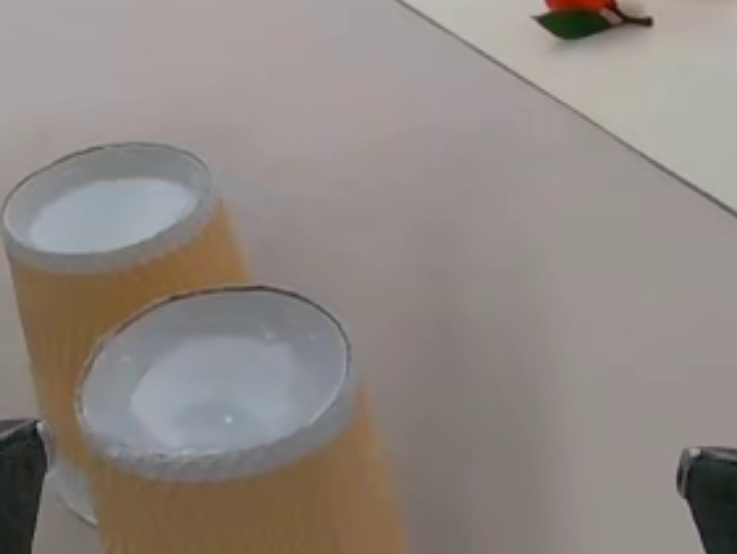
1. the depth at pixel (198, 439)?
About 17.8 cm.
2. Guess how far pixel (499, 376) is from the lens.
About 31.1 cm.
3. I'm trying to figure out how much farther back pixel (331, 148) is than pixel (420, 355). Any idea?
About 11.5 cm.
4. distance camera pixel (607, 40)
About 50.5 cm.
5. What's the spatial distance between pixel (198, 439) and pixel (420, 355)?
About 15.1 cm.
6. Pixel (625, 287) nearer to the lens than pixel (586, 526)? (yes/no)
No.
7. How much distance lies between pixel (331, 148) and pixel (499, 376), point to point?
About 15.9 cm.
